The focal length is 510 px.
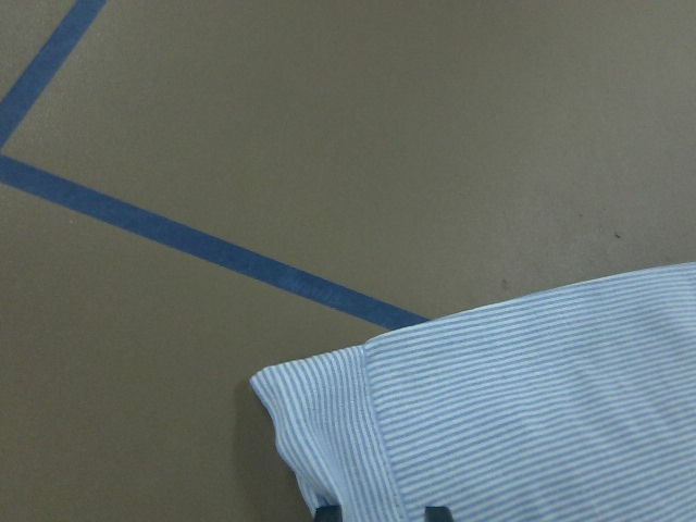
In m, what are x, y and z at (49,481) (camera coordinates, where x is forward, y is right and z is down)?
(0.150, -0.089, 0.065)

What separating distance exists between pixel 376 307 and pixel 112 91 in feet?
0.438

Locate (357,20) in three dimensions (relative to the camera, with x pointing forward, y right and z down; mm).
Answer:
(243, 4, -117)

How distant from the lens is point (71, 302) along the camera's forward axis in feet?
0.552

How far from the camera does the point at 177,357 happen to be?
17.1 cm

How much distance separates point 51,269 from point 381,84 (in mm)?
157

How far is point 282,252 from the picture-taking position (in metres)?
0.193

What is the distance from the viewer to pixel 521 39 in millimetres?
268

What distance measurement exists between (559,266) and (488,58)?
11.3 centimetres

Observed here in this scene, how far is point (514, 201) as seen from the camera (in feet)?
0.756

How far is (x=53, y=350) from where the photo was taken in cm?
16.2

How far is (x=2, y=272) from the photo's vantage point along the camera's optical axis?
166mm

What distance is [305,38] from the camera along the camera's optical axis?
23.1 cm

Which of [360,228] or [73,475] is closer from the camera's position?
[73,475]

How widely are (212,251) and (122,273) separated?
3.1 cm

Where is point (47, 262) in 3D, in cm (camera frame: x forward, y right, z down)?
(17.1, -10.2, 0.0)

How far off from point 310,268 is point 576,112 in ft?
0.552

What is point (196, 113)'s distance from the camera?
204mm

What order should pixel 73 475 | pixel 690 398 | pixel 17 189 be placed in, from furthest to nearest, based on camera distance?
pixel 690 398 → pixel 17 189 → pixel 73 475

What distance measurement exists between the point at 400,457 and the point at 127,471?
0.087m

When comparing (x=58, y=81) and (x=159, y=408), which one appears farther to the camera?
(x=58, y=81)

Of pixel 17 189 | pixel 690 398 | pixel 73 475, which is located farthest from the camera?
pixel 690 398

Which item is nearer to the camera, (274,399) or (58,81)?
(274,399)
